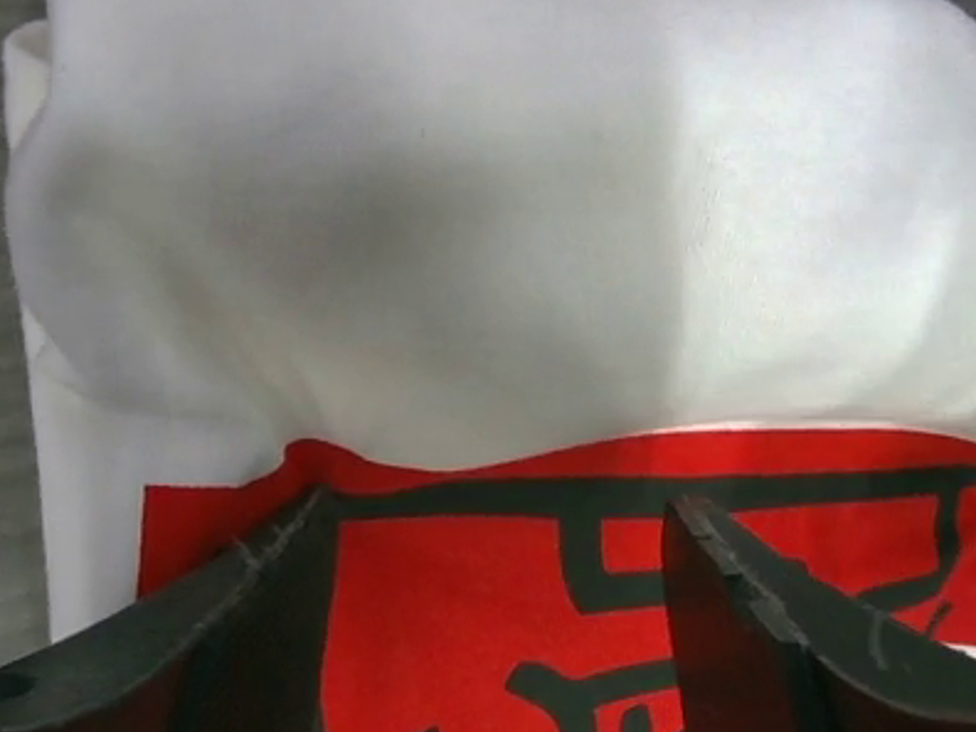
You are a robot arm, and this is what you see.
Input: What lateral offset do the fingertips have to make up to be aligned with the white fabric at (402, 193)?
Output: left by 1.2 cm
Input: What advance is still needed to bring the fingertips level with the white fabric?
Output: 1.3 cm
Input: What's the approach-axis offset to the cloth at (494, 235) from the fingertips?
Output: 1.3 cm
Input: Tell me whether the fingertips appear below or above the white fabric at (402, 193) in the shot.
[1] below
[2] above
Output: 1
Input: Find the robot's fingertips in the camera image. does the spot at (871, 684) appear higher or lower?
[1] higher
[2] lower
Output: 2
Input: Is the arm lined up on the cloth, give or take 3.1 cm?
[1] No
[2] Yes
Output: 1
